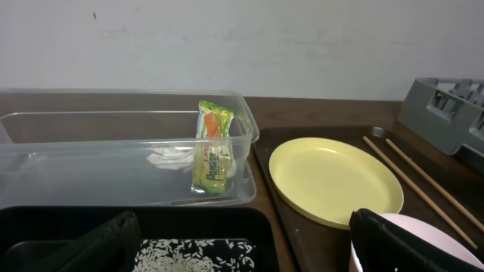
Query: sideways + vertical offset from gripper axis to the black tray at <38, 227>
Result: The gripper should go 20 centimeters to the left and 11 centimeters down.
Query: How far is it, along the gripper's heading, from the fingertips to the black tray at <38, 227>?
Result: That'd be 10 centimeters.
